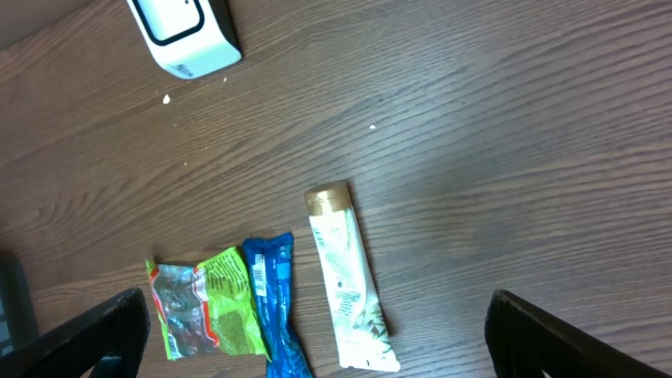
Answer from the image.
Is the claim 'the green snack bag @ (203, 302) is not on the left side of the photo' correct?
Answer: no
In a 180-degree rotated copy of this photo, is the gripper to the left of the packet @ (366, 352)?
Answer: no
